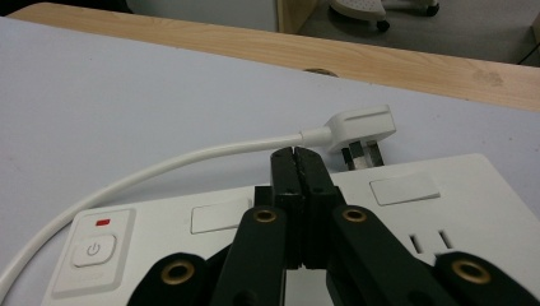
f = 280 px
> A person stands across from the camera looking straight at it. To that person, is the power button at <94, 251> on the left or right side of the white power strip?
right
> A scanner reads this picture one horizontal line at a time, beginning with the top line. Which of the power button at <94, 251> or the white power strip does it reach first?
the white power strip
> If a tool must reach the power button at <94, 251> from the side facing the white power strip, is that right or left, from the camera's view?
right
